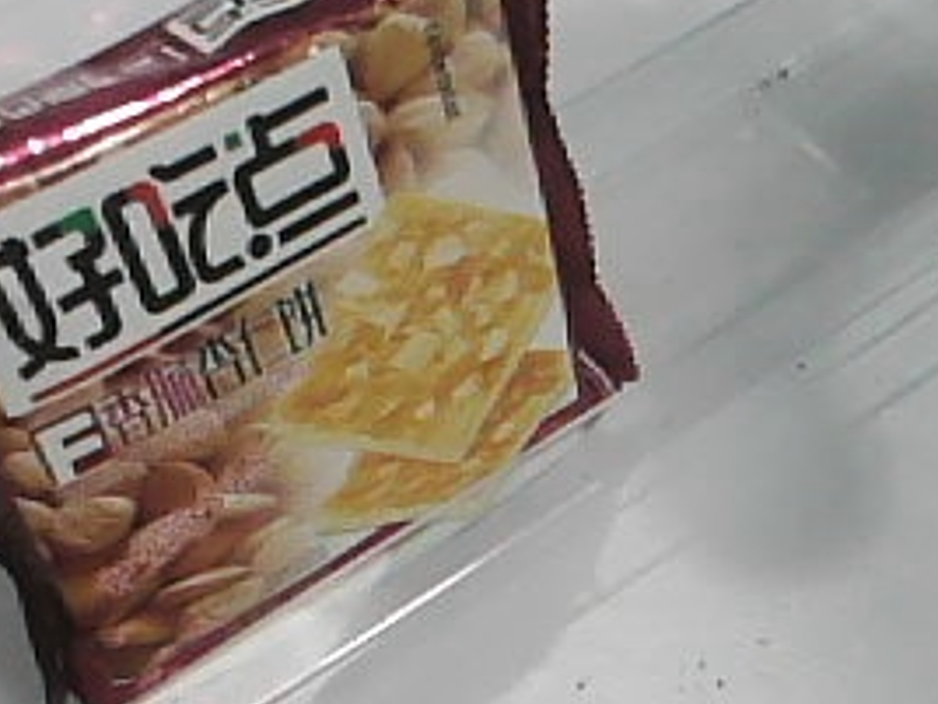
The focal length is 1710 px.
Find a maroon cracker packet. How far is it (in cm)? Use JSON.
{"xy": [225, 306], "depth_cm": 30.9}
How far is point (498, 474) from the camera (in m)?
0.379
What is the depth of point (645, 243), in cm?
43.8
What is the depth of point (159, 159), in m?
0.288
